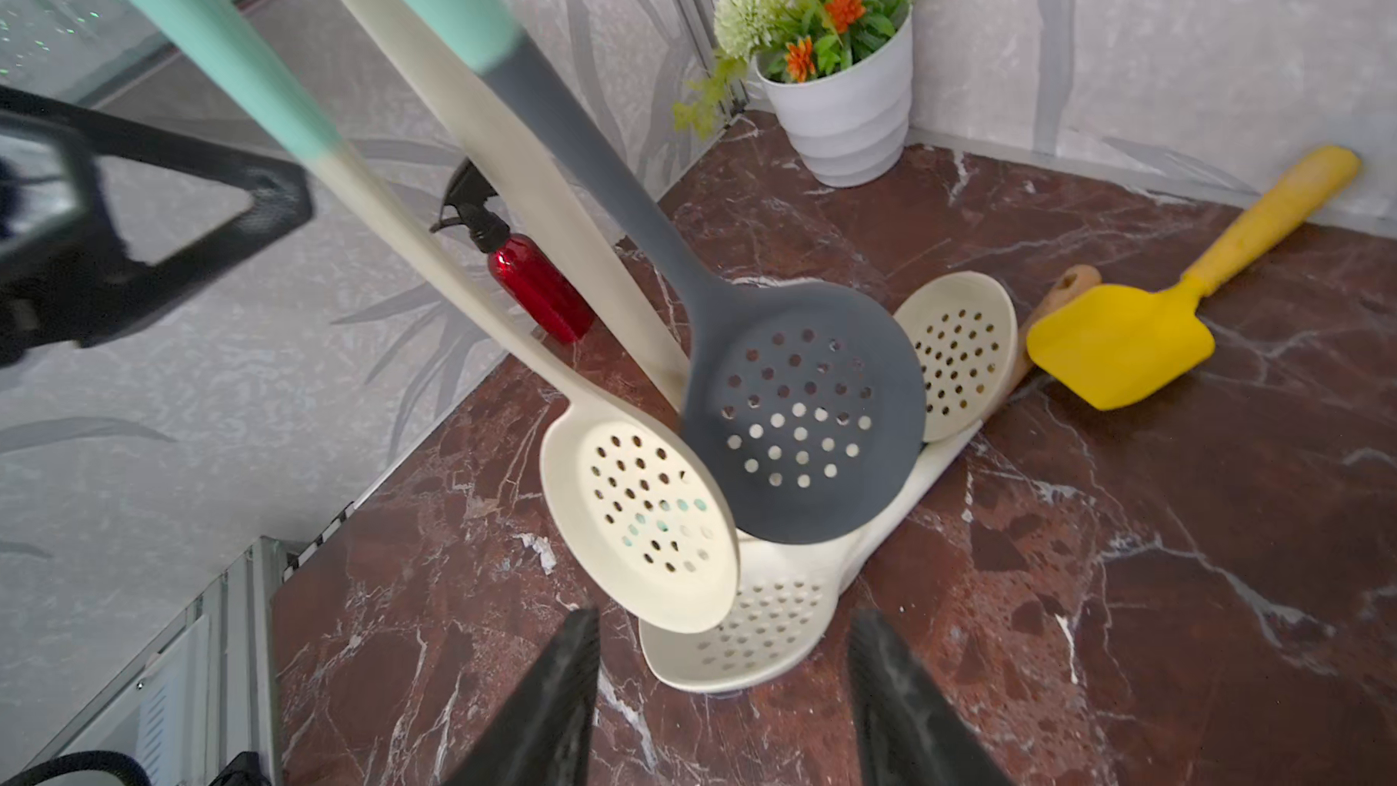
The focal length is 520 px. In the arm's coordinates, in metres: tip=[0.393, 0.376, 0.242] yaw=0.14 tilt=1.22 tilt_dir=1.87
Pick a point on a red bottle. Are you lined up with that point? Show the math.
Red bottle: at (534, 285)
Spot straight below the gripper: (903, 752)
Offset right in the picture: about -0.249 m
Offset up in the picture: about 0.321 m
Picture right, in the arm's axes = (cos(yaw), sin(yaw)) = (cos(0.14), sin(0.14)) = (0.990, 0.140)
Picture up, in the arm's axes = (-sin(yaw), cos(yaw)) = (-0.140, 0.990)
Move = offset right * picture right + offset up * picture up = -0.249 * (0.990, 0.140) + 0.321 * (-0.140, 0.990) = (-0.291, 0.283) m
Goal = tip + move = (0.393, 0.376) + (-0.291, 0.283) = (0.102, 0.659) m
Distance to move = sqrt((-0.291)^2 + 0.283^2) = 0.406 m
Lined up (within 0.02 m)? 0.406 >= 0.02, so no
